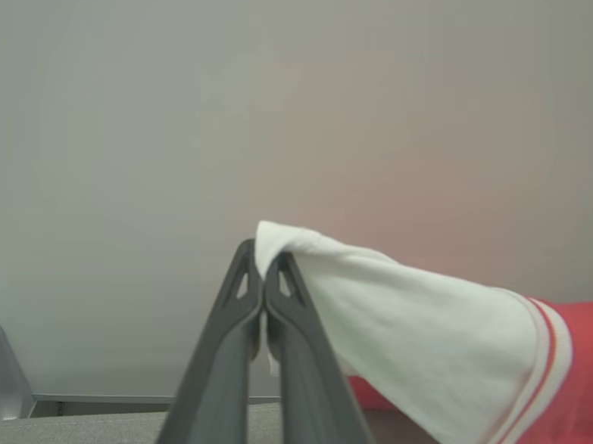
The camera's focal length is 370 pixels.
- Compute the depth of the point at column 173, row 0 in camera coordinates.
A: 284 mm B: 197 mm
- A
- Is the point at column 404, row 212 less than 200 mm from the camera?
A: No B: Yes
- A
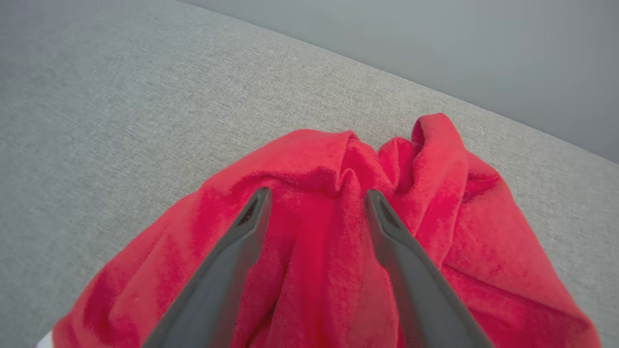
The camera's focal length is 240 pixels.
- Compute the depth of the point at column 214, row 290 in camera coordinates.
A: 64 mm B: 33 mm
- A
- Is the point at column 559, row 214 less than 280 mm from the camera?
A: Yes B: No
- A
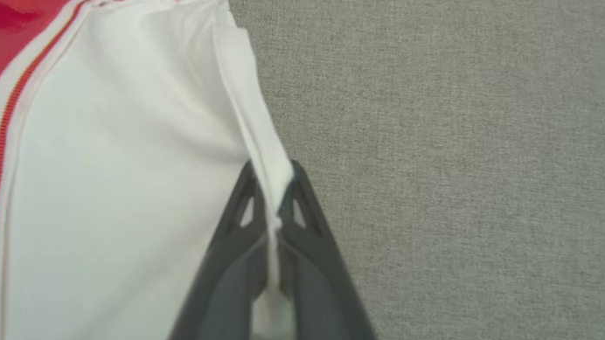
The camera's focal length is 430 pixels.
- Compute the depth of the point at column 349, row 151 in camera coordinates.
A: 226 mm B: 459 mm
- A
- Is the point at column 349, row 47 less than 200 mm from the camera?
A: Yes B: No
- B
